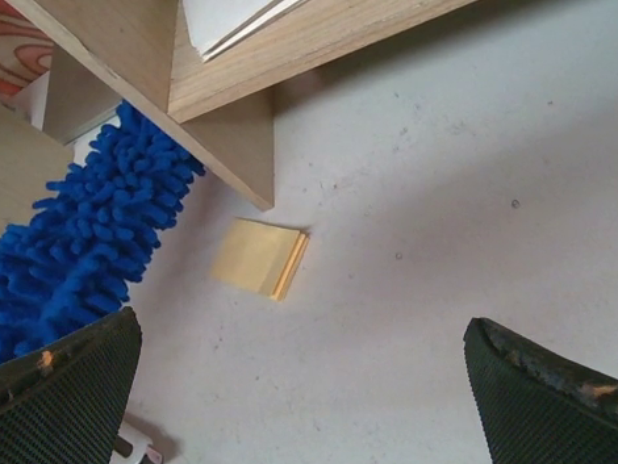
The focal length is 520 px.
From where the picture was taken, the spot at pixel (530, 305) is about 0.287m away.
Looking at the spot at pixel (530, 151) and the spot at pixel (454, 15), the one further back is the spot at pixel (454, 15).
From the viewpoint of this photo, the spot at pixel (262, 171) is 0.402m away.
The distance from the spot at pixel (69, 262) to the spot at pixel (70, 32) is 0.123m.
The spot at pixel (197, 423) lies at roughly 0.354m from the camera.
The camera is separated from the spot at pixel (70, 32) by 0.254m.
The spot at pixel (69, 262) appears at a camera distance of 0.297m.
